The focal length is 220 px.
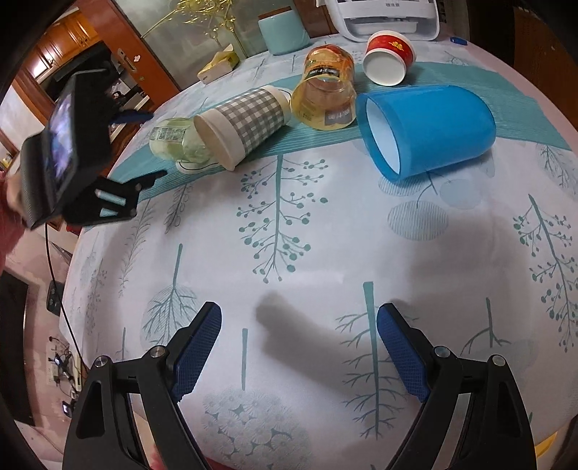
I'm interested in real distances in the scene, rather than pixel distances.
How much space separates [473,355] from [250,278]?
185 millimetres

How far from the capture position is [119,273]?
262mm

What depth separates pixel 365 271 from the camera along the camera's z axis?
0.155 m

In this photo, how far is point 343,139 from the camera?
0.727 feet

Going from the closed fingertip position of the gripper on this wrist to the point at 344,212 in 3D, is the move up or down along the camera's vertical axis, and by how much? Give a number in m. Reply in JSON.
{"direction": "up", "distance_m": 0.067}

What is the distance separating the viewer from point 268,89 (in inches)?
8.53

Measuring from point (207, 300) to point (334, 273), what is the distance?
117mm

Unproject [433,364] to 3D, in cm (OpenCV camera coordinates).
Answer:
(5.2, 4.5, 6.5)

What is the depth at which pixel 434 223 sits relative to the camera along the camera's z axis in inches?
5.96

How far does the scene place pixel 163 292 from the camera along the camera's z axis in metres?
0.211

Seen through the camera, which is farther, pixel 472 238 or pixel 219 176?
pixel 219 176

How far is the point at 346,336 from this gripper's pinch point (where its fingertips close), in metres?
0.041

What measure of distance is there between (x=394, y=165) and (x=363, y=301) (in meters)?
0.123

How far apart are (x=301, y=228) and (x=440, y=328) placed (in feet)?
0.445

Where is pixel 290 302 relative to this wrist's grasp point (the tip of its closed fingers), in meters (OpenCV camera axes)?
(-0.007, 0.004, 0.035)

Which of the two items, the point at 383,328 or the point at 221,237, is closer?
the point at 383,328

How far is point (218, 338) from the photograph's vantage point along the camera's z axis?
16.8 cm

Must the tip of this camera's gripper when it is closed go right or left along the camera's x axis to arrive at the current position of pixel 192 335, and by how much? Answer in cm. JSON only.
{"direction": "left", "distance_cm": 4.7}

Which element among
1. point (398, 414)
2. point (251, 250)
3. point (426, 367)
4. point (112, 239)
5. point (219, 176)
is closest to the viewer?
point (426, 367)

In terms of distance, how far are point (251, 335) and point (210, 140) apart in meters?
0.232

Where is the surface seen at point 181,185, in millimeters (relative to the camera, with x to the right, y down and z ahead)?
(-174, -93, 289)

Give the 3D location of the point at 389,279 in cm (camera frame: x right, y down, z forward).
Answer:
(6.4, 2.2, 14.7)

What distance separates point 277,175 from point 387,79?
0.741ft

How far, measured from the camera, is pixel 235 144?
211 millimetres

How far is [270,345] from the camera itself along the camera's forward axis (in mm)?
154

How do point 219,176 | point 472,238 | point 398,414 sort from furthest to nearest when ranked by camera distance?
point 219,176 > point 472,238 > point 398,414

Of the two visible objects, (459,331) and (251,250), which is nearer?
(459,331)
